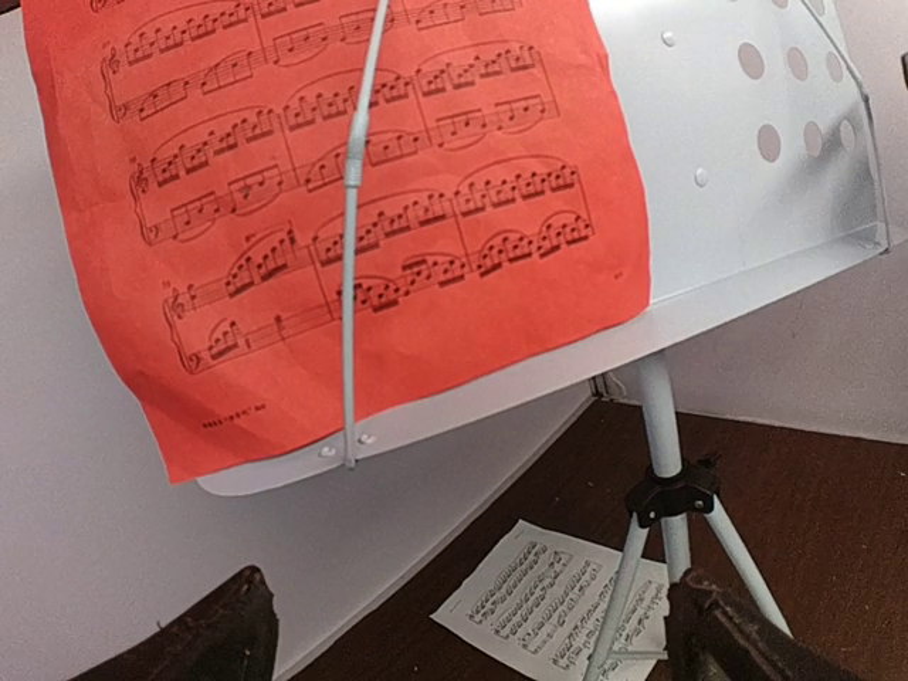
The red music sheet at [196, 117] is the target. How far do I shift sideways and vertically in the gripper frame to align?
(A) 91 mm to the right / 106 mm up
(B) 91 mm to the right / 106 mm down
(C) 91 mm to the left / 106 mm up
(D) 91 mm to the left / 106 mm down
(C) 91 mm to the left / 106 mm up

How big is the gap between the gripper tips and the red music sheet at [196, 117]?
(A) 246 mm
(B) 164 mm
(B) 164 mm

